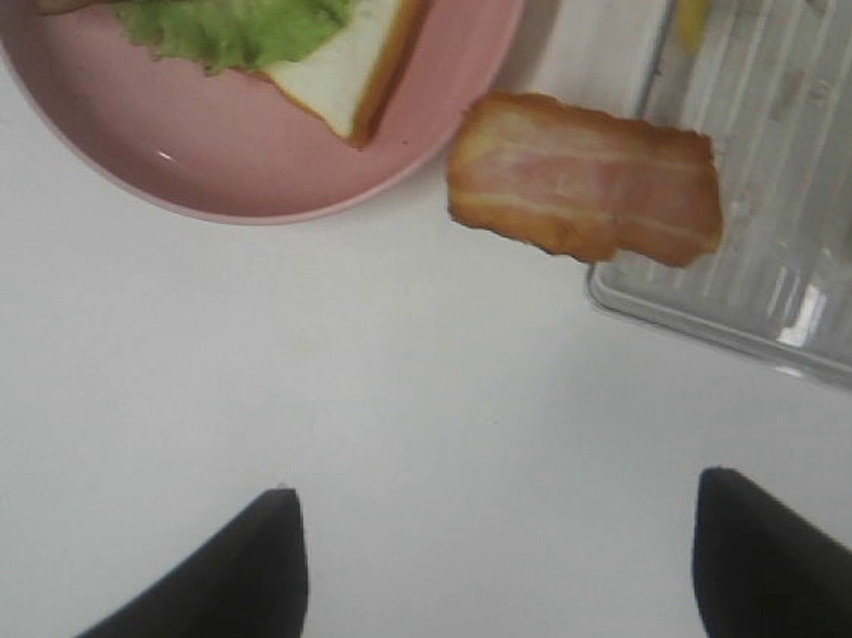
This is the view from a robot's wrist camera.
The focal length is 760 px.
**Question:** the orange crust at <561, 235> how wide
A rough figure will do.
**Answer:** 44 mm

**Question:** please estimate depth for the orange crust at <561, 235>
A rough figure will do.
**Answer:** 236 mm

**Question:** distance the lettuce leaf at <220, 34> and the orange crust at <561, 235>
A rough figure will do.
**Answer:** 146 mm

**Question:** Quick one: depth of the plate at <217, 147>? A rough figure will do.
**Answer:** 297 mm

